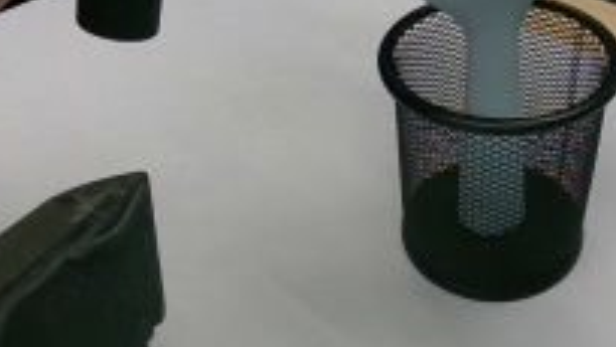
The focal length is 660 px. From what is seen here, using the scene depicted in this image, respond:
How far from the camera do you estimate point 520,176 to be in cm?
22.0

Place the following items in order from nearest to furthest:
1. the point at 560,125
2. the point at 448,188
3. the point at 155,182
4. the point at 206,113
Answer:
the point at 560,125 < the point at 448,188 < the point at 155,182 < the point at 206,113

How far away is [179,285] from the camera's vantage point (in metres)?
0.303

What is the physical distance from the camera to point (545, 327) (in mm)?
255

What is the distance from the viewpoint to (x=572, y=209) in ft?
0.794

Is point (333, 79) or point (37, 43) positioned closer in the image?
point (333, 79)

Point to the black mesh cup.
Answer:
(502, 164)

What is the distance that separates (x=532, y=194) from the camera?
0.746 ft

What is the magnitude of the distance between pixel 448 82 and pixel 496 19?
0.049 m

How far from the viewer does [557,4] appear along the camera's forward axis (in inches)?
9.68

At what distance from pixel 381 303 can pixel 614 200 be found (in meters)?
0.124

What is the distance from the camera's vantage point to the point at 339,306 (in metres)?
0.281

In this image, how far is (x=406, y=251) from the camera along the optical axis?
29.6 centimetres

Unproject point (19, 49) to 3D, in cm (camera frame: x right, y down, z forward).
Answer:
(-19.0, -8.4, 47.6)

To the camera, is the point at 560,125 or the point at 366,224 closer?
the point at 560,125

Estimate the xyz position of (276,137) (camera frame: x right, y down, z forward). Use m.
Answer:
(-0.016, -0.020, 0.370)

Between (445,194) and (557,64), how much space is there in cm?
7.4

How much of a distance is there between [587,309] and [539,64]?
0.103 metres
